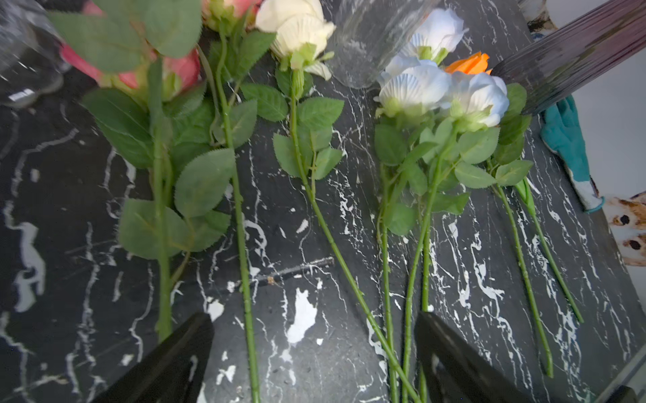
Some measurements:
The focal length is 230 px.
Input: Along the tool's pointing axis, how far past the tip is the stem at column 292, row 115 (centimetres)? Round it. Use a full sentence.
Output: The axial distance from the jaws to the stem at column 292, row 115 is 17 centimetres.
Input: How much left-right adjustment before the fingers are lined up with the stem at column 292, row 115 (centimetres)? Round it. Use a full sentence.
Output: The arm's lateral step to align the jaws with the stem at column 292, row 115 is 2 centimetres to the left.
